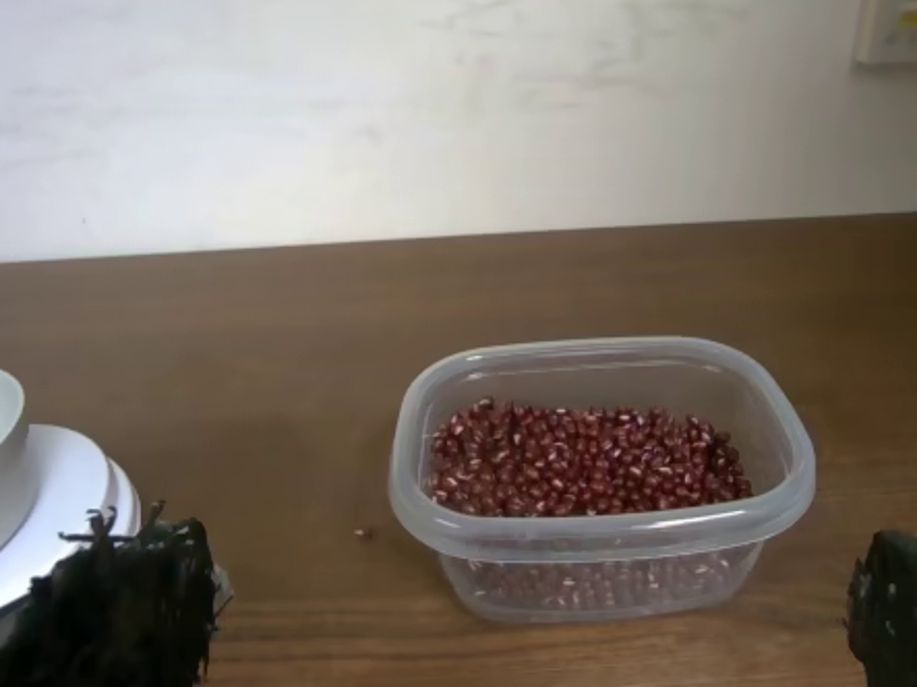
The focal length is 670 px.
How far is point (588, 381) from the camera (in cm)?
32.1
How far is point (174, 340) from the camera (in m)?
0.478
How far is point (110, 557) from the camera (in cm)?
7.6
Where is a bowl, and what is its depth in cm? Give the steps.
Location: (574, 570)
Opposite edges: (389, 491), (815, 466)
Span in pixels = √((815 − 389)² + (491 − 466)²) = 427 px
Physical span ≈ 15.5 cm
Depth = focal length × physical span / span in pixels = 670 × 15.5 / 427 = 24.3 cm
